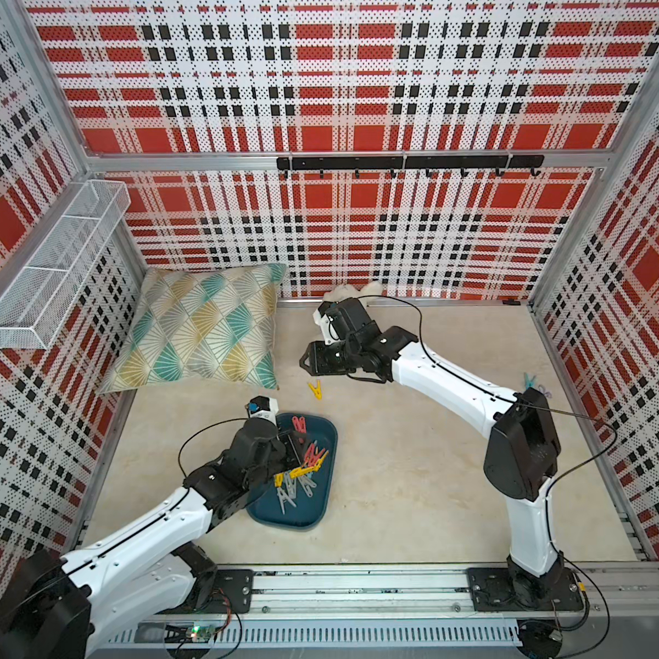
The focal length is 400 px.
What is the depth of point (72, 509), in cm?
88.0
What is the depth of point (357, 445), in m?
0.948
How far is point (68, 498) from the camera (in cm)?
86.9
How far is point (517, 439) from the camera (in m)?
0.499
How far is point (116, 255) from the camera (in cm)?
107.5
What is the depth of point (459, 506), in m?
0.854
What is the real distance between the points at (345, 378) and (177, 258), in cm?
59.7
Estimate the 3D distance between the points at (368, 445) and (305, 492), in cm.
18.4
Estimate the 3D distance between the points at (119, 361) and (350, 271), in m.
0.679
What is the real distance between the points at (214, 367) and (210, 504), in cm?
41.7
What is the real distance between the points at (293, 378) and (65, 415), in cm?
51.7
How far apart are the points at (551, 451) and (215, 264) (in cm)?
98.5
